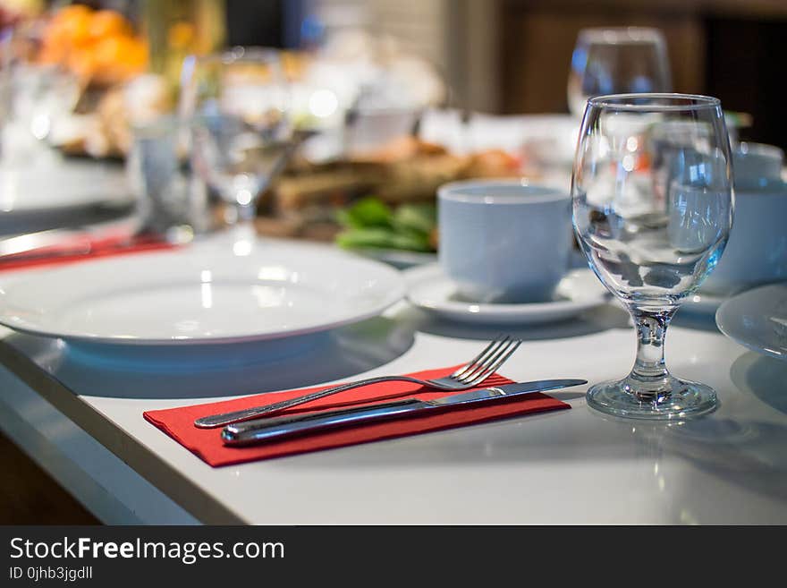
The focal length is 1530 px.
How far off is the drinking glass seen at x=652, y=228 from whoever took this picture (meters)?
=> 0.762 meters.
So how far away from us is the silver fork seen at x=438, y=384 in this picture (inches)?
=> 31.7 inches.
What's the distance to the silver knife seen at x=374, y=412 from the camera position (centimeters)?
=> 76.3 centimeters.
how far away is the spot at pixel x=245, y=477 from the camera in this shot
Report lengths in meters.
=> 0.703 meters.
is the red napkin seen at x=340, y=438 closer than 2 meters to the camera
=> Yes.
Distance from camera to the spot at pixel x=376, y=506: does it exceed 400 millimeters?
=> Yes.
